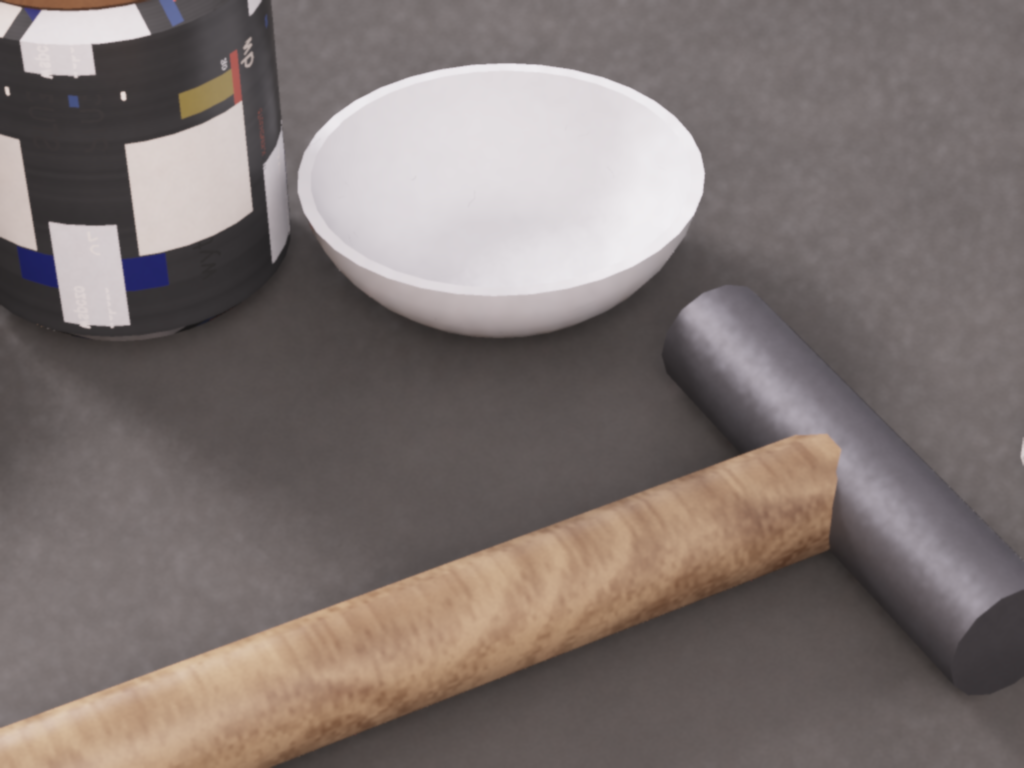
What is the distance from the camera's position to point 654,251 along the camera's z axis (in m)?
0.58

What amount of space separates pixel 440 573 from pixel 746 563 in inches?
2.49

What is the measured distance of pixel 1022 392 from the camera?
585 mm

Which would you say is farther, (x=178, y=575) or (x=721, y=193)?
(x=721, y=193)

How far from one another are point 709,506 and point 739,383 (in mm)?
43

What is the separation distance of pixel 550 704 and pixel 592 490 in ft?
0.21

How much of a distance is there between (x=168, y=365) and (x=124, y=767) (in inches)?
5.68

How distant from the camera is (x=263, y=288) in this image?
0.62 metres

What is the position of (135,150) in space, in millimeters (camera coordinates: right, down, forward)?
(-82, -51, 566)

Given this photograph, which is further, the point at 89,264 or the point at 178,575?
the point at 89,264

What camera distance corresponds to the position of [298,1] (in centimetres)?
72.2

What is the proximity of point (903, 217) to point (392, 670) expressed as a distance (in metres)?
0.21

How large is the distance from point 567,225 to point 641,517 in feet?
0.43

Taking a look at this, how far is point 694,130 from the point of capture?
0.67 metres

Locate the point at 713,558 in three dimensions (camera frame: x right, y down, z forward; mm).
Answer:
(40, 35, 519)

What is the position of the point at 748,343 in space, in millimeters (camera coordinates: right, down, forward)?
(51, -9, 559)

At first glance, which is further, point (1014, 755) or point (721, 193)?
point (721, 193)

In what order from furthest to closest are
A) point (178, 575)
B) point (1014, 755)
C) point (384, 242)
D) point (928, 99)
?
point (928, 99), point (384, 242), point (178, 575), point (1014, 755)

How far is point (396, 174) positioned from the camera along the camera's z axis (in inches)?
24.95

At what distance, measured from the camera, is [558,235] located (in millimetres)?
628

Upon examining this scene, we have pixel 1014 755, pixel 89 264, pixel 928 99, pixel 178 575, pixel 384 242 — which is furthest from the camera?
pixel 928 99

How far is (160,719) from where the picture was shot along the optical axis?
18.84 inches

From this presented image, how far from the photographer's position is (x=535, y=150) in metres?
0.64
